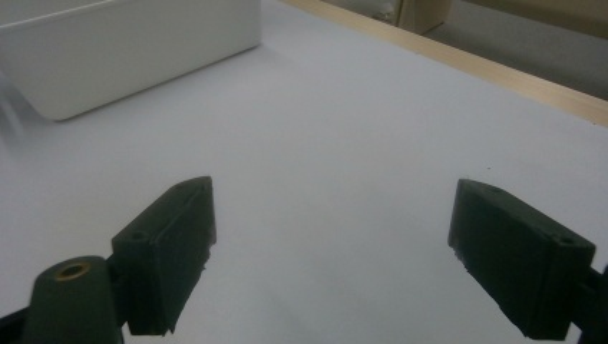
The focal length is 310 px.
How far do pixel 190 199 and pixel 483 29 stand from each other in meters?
2.309

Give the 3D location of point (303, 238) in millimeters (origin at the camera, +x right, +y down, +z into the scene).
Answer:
(0, 46, 216)

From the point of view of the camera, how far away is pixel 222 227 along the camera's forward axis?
224 mm

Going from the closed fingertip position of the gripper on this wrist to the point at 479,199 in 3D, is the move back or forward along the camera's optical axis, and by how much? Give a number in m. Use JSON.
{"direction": "back", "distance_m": 0.028}

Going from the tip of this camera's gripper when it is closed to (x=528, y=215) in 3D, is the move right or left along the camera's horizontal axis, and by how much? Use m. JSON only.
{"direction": "right", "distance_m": 0.045}

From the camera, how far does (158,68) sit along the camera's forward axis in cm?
33.5

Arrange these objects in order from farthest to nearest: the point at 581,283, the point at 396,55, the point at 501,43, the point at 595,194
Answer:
the point at 501,43 > the point at 396,55 > the point at 595,194 > the point at 581,283

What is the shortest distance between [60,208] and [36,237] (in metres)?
0.025

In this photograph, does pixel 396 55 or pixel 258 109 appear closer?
pixel 258 109

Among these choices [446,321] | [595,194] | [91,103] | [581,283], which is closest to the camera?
[581,283]

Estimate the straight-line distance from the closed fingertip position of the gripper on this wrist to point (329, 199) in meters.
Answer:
0.127

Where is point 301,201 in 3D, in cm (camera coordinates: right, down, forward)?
(-0.1, 2.3, 23.7)

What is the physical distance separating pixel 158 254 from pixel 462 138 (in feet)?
0.902

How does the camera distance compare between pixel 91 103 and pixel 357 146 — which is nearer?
pixel 357 146

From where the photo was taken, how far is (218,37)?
36.1 cm

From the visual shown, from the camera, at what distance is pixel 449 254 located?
0.665 ft

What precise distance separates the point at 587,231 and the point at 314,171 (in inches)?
7.54

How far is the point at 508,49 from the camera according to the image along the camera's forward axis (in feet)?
5.619

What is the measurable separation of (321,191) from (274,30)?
29.1 cm

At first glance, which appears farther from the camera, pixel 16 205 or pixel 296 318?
pixel 16 205

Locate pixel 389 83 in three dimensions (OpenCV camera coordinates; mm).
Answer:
(93, -95, 337)

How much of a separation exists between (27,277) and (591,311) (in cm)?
27.7

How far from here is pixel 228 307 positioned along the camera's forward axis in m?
0.186

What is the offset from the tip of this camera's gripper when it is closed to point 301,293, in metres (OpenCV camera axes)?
(-0.010, 0.068, 0.078)

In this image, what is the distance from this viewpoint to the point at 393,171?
25.4 cm

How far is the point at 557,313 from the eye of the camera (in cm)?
6.8

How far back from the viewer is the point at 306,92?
0.332 metres
